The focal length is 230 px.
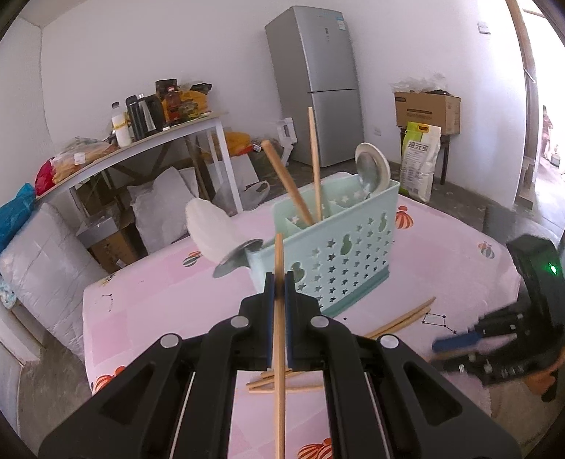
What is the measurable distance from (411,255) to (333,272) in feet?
0.612

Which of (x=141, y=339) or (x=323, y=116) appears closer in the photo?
(x=141, y=339)

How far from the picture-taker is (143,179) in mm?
1609

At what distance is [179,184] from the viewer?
141.3 centimetres

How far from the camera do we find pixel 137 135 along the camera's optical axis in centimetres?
80.1

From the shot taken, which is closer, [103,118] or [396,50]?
[396,50]

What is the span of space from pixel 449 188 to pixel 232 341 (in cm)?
192.3

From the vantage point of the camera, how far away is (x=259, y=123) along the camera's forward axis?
215.5 centimetres

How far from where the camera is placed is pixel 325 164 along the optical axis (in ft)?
6.667

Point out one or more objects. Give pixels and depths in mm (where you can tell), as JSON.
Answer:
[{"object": "white ladle", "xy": [209, 228], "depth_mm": 165}, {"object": "wooden chopstick", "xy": [279, 342]}, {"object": "wooden handle", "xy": [286, 185]}, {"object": "fridge", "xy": [315, 86], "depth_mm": 1643}, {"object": "mint utensil basket", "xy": [337, 247], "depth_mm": 208}, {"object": "pink tablecloth", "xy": [162, 302], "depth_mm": 318}]

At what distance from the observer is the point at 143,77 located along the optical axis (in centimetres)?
141.2

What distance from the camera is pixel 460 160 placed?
1.286 m

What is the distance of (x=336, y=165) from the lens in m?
2.075

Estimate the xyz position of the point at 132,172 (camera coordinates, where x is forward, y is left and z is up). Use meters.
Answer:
(1.546, 1.266, 0.476)

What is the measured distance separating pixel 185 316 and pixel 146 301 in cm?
9.6

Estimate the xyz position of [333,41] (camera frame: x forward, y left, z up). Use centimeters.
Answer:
(148.6, -48.2, 173.4)

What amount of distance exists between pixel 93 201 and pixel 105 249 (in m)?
0.604

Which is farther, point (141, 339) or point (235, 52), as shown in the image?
point (235, 52)
